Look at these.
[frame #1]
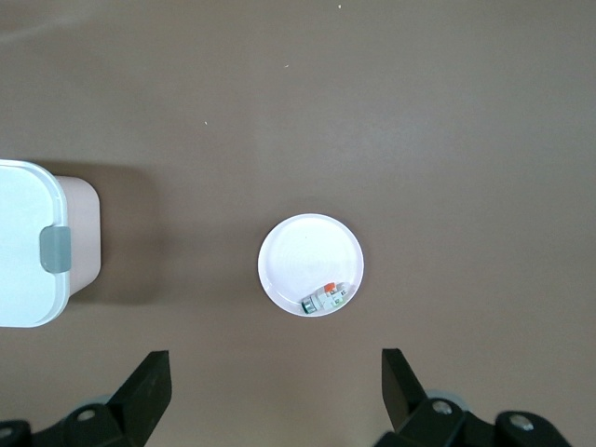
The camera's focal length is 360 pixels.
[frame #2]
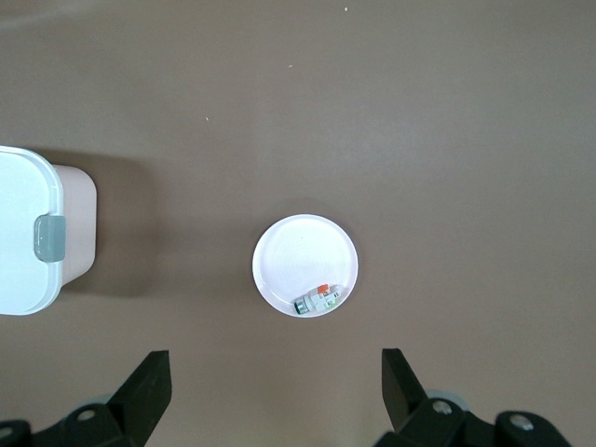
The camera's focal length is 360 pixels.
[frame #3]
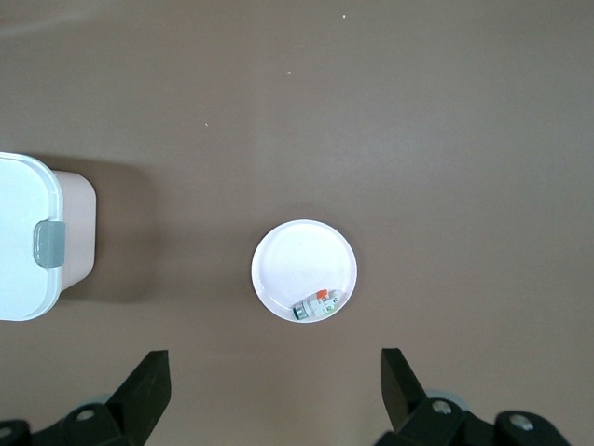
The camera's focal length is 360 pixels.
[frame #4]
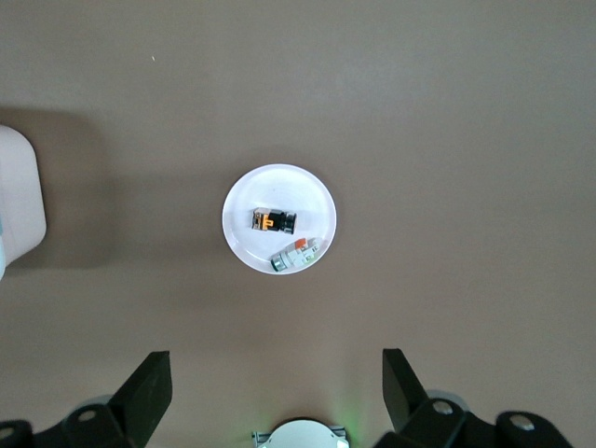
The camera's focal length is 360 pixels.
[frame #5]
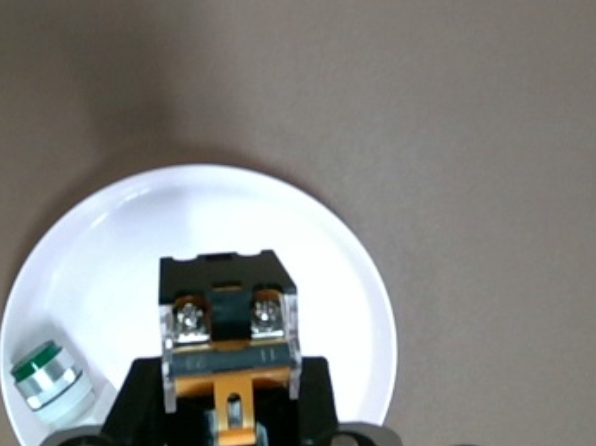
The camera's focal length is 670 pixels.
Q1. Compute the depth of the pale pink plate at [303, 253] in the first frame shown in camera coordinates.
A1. 64.2 cm

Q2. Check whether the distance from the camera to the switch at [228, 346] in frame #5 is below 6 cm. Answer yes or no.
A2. no

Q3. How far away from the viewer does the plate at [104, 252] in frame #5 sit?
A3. 31.3 cm

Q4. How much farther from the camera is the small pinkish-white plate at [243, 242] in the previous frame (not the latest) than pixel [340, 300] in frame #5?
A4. 27.7 cm

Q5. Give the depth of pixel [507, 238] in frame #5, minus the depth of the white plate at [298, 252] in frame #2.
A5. -30.4 cm

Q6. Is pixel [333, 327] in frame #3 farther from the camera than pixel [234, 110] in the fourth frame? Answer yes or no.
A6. yes

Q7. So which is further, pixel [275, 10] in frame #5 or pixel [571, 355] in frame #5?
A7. pixel [571, 355] in frame #5

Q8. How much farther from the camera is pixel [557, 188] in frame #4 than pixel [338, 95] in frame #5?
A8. 28.6 cm

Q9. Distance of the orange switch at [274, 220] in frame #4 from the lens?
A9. 56.3 cm

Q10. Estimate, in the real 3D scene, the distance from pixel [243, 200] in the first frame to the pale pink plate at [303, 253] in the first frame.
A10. 14.0 cm

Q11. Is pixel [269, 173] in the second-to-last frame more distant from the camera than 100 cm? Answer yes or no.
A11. no

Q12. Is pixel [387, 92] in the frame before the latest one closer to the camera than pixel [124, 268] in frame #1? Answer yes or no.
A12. yes

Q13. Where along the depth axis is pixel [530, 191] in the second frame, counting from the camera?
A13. 62.0 cm

